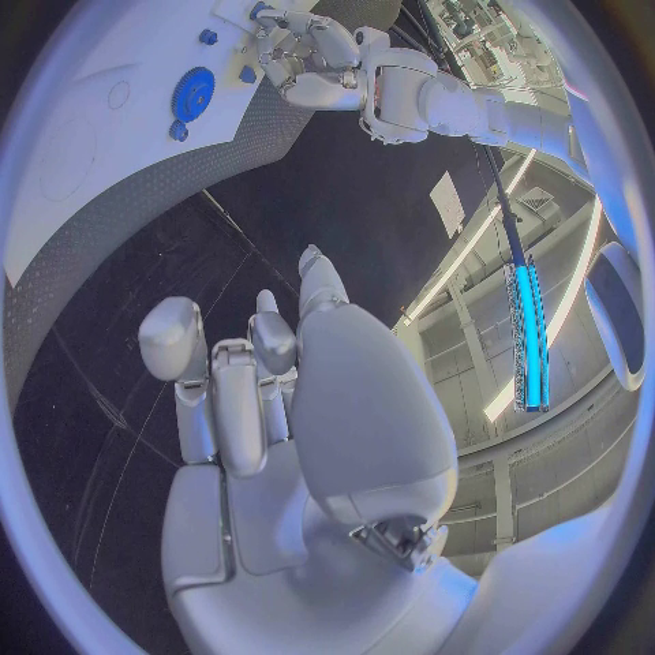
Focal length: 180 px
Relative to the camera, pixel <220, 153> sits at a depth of 27.7cm.
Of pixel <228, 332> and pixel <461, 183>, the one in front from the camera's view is pixel <228, 332>.
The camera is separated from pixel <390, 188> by 90.0cm.
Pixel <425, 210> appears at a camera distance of 96.3cm.
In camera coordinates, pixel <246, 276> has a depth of 89.8cm.
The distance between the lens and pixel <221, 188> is 79.3cm.
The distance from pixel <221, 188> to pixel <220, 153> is 68.5cm.
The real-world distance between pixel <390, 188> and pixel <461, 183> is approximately 58.3cm.
